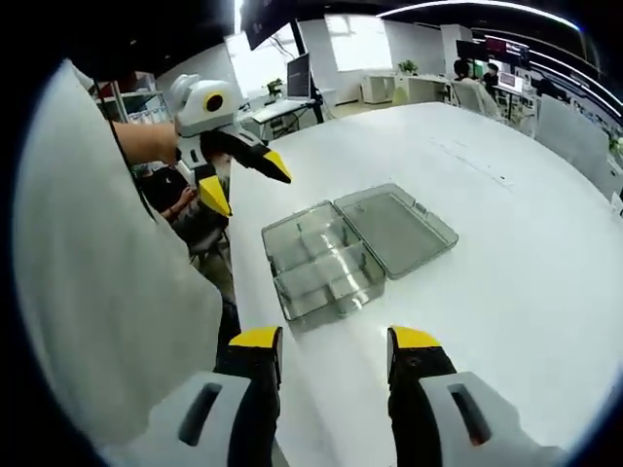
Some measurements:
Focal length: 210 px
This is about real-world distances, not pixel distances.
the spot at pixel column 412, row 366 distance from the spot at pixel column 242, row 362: 2.7 inches
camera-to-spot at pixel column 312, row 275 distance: 9.6 inches
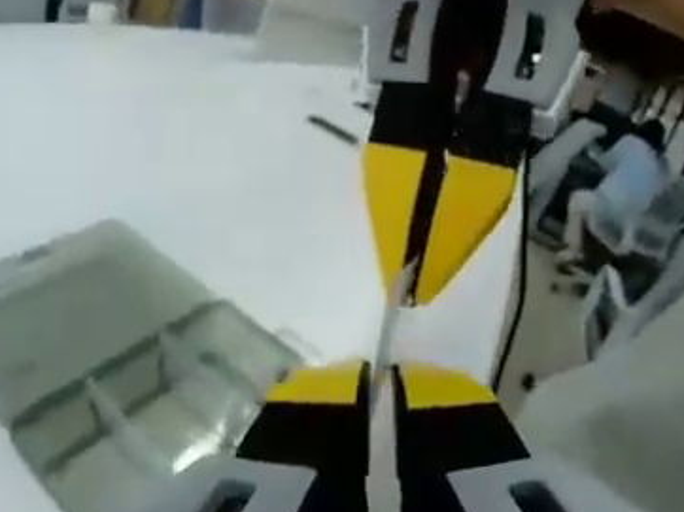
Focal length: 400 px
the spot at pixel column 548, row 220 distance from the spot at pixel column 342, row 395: 121.9 inches
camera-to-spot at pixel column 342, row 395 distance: 3.7 inches
